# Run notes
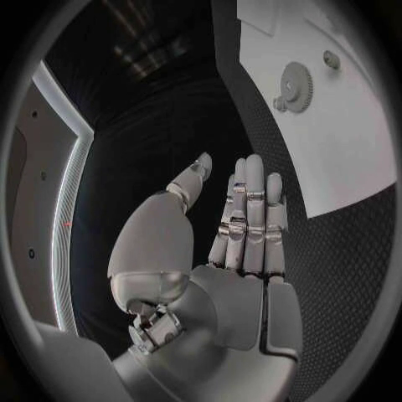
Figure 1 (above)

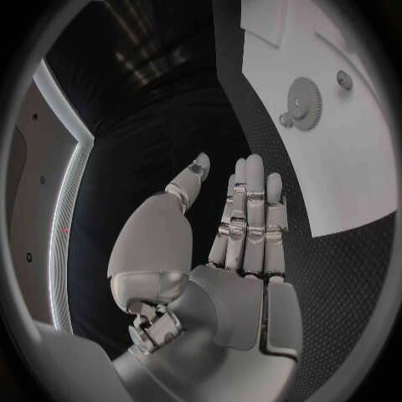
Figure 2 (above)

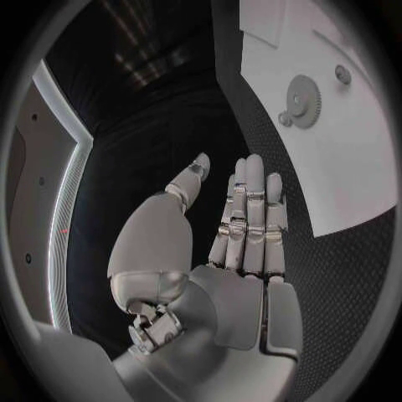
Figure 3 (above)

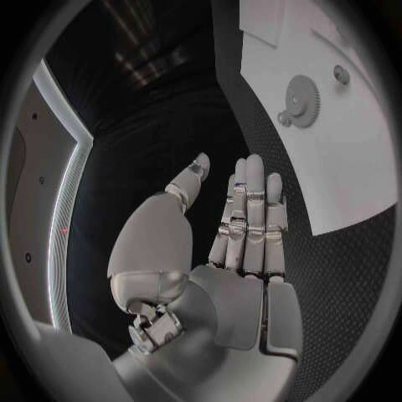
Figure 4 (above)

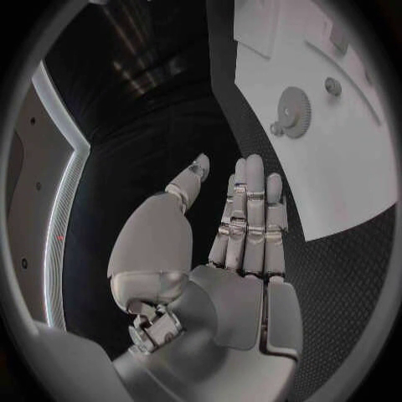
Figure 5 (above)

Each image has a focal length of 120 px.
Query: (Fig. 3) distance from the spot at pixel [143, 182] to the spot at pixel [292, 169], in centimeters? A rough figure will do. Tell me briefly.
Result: Approximately 99 cm.
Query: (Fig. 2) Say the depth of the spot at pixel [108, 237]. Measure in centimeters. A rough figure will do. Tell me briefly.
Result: Somewhere near 74 cm.
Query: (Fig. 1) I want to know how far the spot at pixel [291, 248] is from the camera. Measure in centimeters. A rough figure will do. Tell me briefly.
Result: 20 cm, roughly.
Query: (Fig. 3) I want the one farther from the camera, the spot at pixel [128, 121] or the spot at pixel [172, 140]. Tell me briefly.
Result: The spot at pixel [128, 121], by depth.
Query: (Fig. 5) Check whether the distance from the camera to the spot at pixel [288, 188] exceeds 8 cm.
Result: Yep
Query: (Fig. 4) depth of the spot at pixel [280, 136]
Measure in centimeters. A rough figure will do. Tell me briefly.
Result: Depth: 18 cm.
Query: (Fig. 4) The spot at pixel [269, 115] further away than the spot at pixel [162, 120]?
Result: Nope
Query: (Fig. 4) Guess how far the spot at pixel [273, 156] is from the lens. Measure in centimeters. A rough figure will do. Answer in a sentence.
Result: It's roughly 22 cm from the lens.
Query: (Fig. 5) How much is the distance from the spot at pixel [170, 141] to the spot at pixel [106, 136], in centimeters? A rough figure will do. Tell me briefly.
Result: Roughly 111 cm in a straight line.
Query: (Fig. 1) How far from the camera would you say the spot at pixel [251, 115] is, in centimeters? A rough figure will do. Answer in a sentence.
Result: That's 29 cm.
